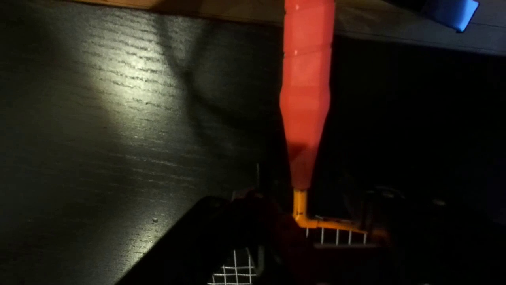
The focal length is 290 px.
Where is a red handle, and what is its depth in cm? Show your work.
Pixel: (304, 100)
Endpoints: (280, 93), (329, 95)
Size in pixels = √((329 - 280)² + (95 - 93)²) = 49 px
Actual size ≈ 2.5 cm
Distance = focal length × actual size / size in pixels = 290 × 2.5 / 49 = 14.8 cm
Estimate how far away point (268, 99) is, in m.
0.175
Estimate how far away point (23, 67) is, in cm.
17.5
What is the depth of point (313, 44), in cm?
13.8
